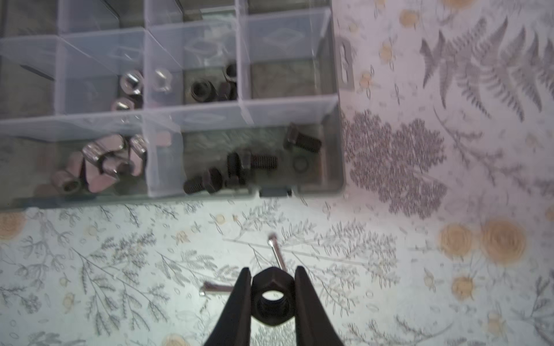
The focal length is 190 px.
Tell me the distance from the viewpoint to the surface at [383, 195]. Tell me briefly.
The surface at [383, 195] has a depth from the camera of 19.0 centimetres.
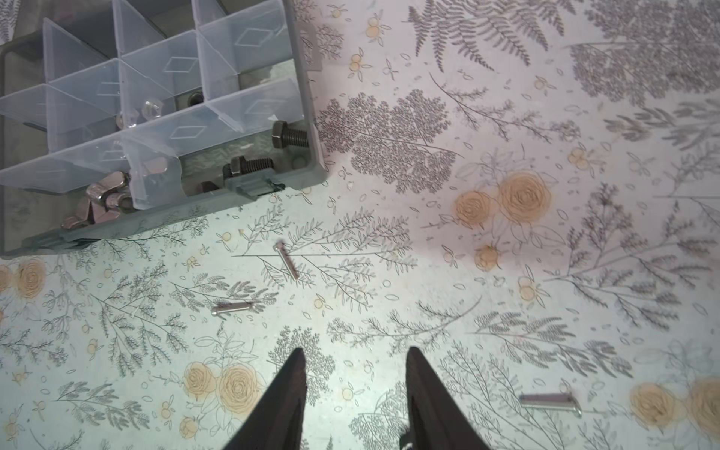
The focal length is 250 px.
Tell me the distance from the viewpoint to the surface at [442, 20]. Tell me briefly.
The surface at [442, 20] has a depth from the camera of 23.8 centimetres.
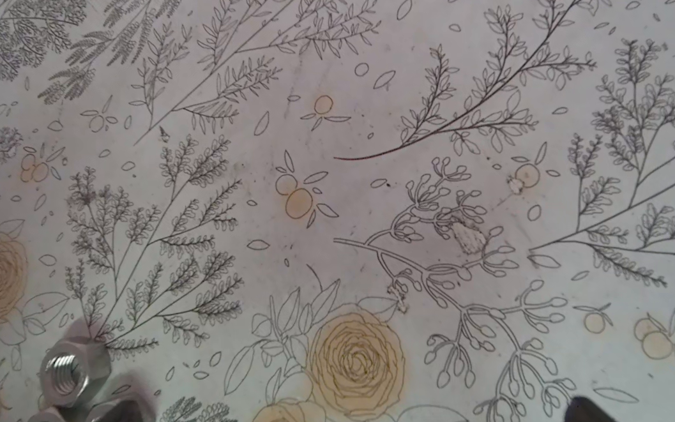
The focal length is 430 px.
Tell me the distance from the viewpoint to the surface at [76, 17]. Tell me briefly.
The surface at [76, 17] has a depth from the camera of 23.1 centimetres.
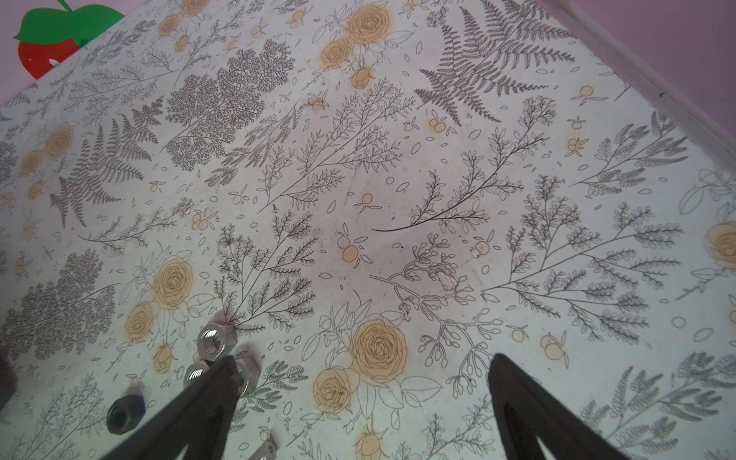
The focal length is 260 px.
Tell me the distance from the viewpoint to the surface at [334, 307]. Tell me briefly.
The surface at [334, 307] has a depth from the camera of 19.2 centimetres.
